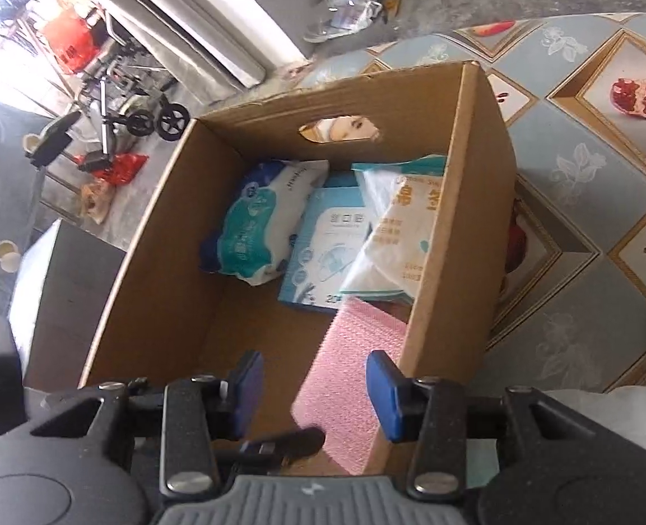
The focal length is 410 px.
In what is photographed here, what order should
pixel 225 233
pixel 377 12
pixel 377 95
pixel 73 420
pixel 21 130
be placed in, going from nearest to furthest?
pixel 73 420
pixel 377 95
pixel 225 233
pixel 377 12
pixel 21 130

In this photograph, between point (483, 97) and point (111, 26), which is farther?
point (111, 26)

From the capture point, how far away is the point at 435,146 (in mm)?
324

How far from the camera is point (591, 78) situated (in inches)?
12.44

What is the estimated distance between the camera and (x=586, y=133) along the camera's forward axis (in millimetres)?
303

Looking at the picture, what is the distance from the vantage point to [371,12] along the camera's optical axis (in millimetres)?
1329

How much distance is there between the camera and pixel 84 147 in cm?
182.7

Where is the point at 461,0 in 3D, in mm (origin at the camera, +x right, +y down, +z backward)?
(466, -869, -1155)

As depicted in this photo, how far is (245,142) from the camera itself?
1.366 ft

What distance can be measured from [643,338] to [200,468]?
0.292 m

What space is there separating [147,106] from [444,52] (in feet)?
6.298

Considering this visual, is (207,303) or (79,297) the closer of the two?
(207,303)

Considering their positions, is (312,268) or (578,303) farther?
(312,268)

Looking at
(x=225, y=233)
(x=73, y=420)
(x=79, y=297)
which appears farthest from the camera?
(x=79, y=297)

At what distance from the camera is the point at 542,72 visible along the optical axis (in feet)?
1.147

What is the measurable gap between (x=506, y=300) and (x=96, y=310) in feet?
4.052

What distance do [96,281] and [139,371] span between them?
1017 mm

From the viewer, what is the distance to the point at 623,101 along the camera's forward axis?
29.0 centimetres

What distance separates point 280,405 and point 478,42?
1.428ft

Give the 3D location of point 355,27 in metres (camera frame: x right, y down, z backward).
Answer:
(0.123, -0.854, -1.362)

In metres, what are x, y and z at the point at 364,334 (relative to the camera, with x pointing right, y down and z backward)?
(0.029, 0.050, -0.294)

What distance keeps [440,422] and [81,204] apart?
2.354 m

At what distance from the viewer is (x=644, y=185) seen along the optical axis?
0.852ft
